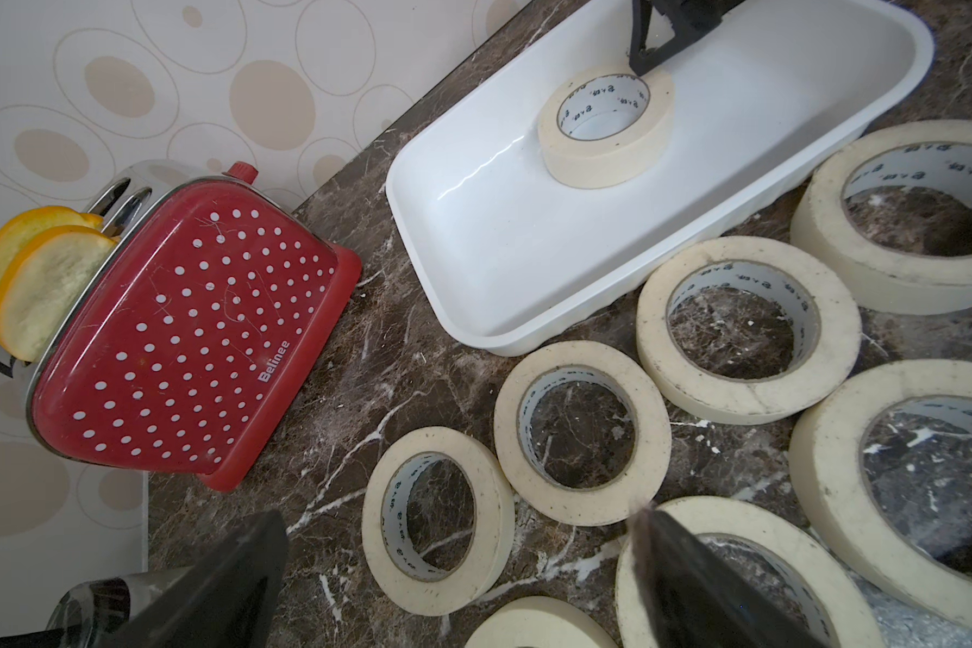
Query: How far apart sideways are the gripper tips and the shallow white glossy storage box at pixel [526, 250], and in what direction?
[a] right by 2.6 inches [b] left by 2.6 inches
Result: a
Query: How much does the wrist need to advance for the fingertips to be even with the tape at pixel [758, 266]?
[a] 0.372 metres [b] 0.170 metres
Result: b
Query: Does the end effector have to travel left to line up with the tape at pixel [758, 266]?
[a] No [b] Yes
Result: a
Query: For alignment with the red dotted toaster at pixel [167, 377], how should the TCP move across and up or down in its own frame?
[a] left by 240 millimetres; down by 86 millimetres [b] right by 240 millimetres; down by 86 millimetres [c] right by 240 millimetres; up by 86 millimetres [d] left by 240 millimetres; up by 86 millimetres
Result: a
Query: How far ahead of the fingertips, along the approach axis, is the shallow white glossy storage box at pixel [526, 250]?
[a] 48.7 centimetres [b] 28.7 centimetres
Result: b
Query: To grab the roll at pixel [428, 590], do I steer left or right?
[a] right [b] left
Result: b
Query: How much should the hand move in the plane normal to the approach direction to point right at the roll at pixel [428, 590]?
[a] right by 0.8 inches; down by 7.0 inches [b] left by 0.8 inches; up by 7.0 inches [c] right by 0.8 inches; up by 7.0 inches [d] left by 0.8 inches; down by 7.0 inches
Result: d
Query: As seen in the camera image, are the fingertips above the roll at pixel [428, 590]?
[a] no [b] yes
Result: b
